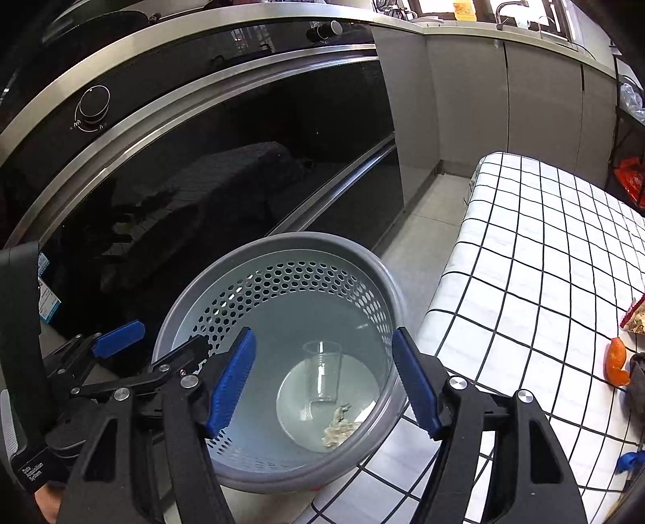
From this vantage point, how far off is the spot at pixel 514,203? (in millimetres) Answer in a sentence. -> From the look of it, the spot at pixel 514,203 is 255mm from the camera.
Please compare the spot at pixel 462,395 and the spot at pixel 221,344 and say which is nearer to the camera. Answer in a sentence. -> Between the spot at pixel 462,395 and the spot at pixel 221,344, the one more in the foreground is the spot at pixel 462,395.
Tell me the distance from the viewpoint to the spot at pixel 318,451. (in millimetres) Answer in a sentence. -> The distance from the camera to the spot at pixel 318,451 is 322mm.
